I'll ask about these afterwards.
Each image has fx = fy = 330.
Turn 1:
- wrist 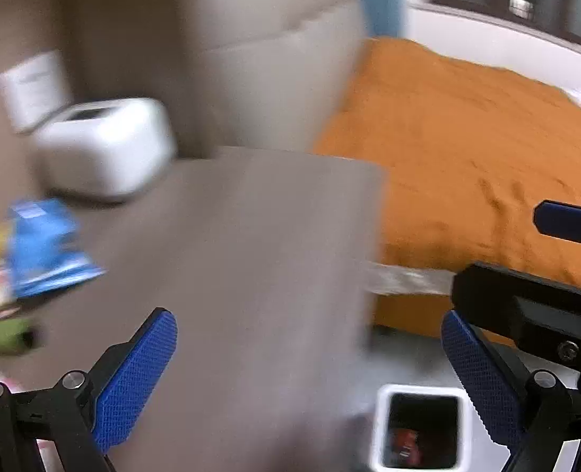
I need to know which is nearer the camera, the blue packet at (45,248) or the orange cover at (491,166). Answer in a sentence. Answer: Comparing how far the blue packet at (45,248) and the orange cover at (491,166) are from the camera, the nearer is the blue packet.
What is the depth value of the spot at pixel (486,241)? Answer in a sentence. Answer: Seen from the camera, the spot at pixel (486,241) lies at a depth of 633 mm.
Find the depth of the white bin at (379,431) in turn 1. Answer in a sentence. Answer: The z-distance from the camera to the white bin at (379,431) in turn 1 is 575 mm.
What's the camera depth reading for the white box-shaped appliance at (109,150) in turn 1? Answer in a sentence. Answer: The white box-shaped appliance at (109,150) in turn 1 lies at roughly 290 mm from the camera.
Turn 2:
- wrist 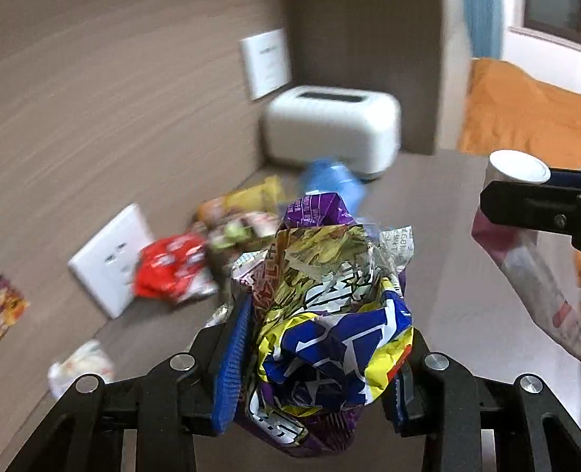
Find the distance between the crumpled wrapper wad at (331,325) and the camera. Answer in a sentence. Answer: The range from the camera to the crumpled wrapper wad at (331,325) is 83 mm.
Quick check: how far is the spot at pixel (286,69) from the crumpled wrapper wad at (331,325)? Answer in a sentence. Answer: A string stretched from the spot at pixel (286,69) to the crumpled wrapper wad at (331,325) would measure 447 mm.
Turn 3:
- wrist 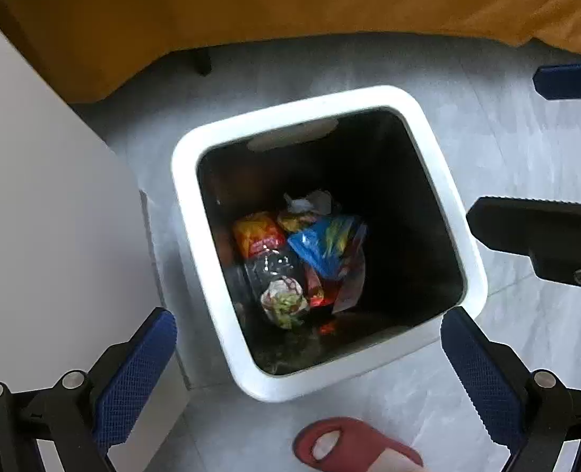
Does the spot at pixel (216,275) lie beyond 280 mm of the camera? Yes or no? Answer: no
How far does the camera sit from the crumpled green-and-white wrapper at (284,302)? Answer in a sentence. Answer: In this image, the depth of the crumpled green-and-white wrapper at (284,302) is roughly 452 mm.
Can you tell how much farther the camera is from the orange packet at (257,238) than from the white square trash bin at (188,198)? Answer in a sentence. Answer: The depth of the orange packet at (257,238) exceeds that of the white square trash bin at (188,198) by 247 mm.
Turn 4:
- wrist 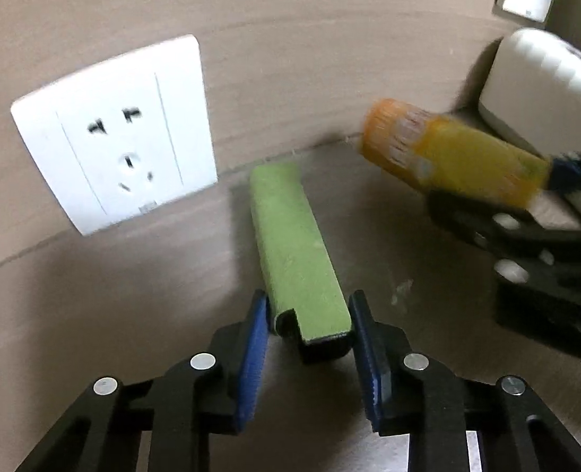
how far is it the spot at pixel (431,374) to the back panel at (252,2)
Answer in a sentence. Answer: A string stretched from the spot at pixel (431,374) to the back panel at (252,2) would measure 151 mm.
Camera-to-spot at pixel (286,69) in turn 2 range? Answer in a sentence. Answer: From where the picture was taken, the spot at pixel (286,69) in turn 2 is about 439 mm away.
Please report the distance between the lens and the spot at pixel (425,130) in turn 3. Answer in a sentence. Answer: The estimated depth of the spot at pixel (425,130) in turn 3 from the camera is 250 mm.
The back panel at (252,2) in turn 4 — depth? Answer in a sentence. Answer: From where the picture was taken, the back panel at (252,2) in turn 4 is about 114 mm away.
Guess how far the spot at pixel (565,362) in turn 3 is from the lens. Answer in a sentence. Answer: The camera sees the spot at pixel (565,362) in turn 3 at a depth of 530 mm.
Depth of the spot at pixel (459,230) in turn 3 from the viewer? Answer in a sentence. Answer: From the lens, the spot at pixel (459,230) in turn 3 is about 239 mm away.
